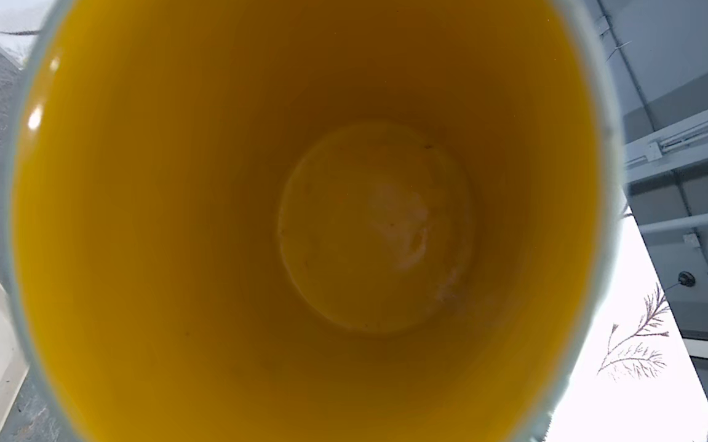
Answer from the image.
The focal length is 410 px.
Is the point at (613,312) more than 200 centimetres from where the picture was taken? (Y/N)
N

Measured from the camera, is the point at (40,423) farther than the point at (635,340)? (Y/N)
N

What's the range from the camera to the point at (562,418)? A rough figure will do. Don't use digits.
seventy-seven centimetres

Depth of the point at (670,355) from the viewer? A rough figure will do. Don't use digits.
eighty-two centimetres

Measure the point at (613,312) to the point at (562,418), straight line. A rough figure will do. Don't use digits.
twenty-one centimetres

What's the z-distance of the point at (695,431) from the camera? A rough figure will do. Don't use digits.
eighty-one centimetres

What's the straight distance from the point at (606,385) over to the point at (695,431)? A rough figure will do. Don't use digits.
eighteen centimetres

